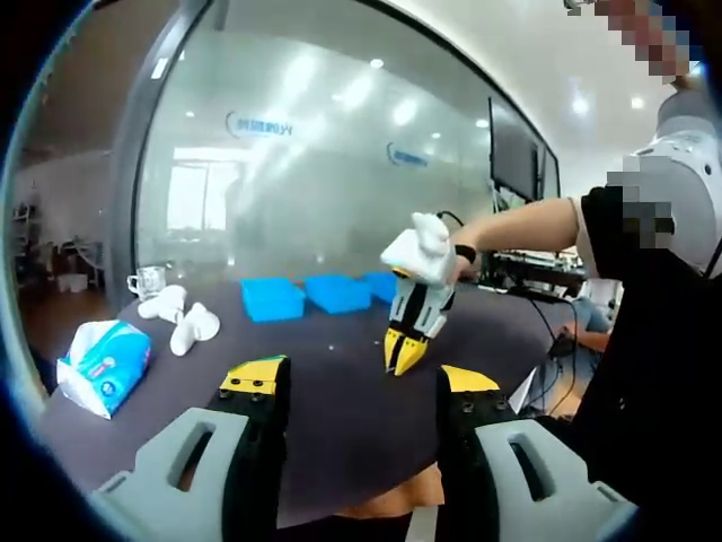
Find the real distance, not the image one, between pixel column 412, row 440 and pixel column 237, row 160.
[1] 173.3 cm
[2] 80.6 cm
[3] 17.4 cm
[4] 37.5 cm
[2]
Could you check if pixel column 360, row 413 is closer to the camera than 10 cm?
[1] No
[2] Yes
[1]
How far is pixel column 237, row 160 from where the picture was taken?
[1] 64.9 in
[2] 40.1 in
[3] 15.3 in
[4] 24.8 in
[4]
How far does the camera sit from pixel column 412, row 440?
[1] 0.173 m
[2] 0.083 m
[1]
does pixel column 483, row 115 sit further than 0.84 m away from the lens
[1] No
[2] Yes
[2]
